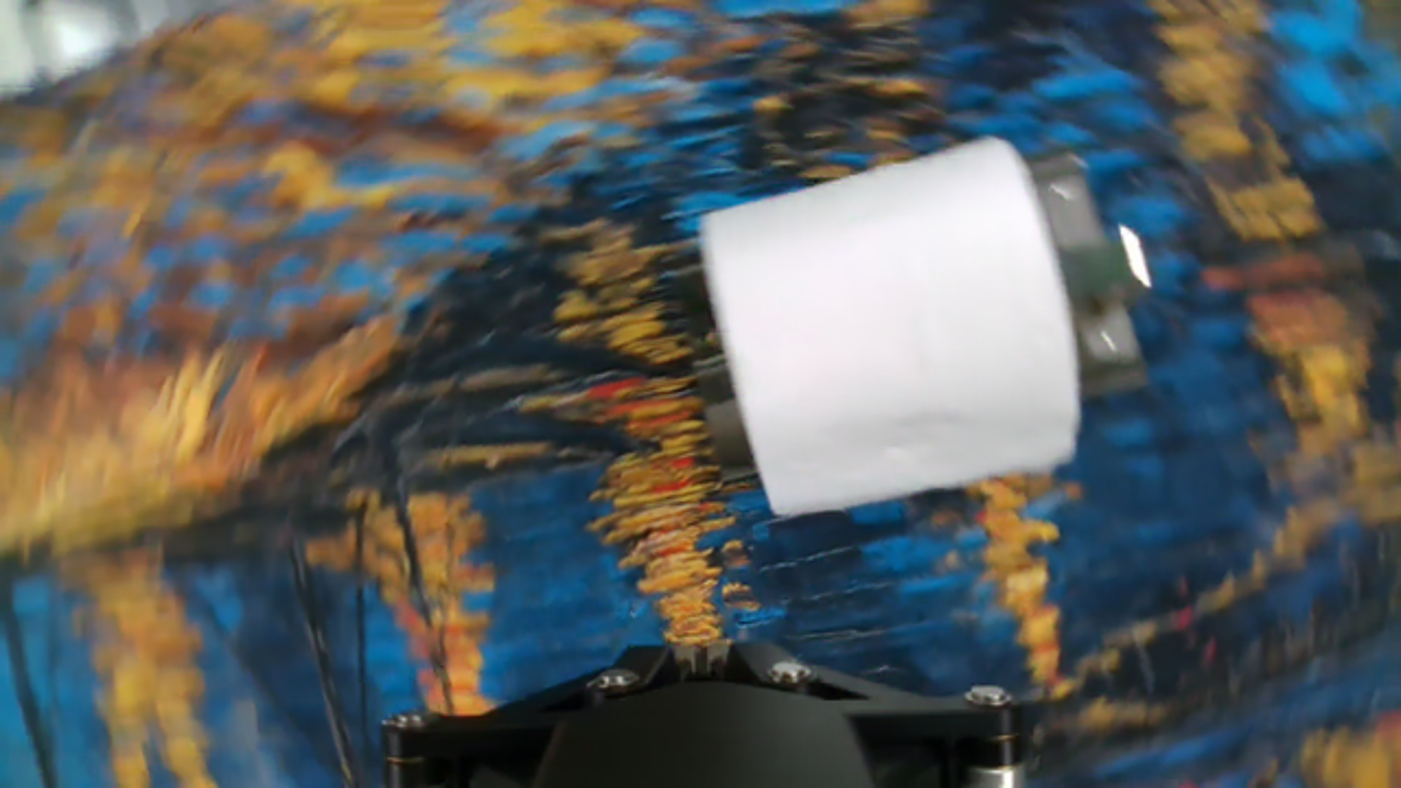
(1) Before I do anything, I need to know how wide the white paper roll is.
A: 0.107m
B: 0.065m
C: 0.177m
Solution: A
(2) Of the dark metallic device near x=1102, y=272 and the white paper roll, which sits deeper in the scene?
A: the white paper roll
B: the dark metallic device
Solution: B
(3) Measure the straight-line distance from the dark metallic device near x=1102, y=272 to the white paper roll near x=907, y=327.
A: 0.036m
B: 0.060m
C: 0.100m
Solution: C
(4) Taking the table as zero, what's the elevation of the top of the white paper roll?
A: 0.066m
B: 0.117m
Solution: B
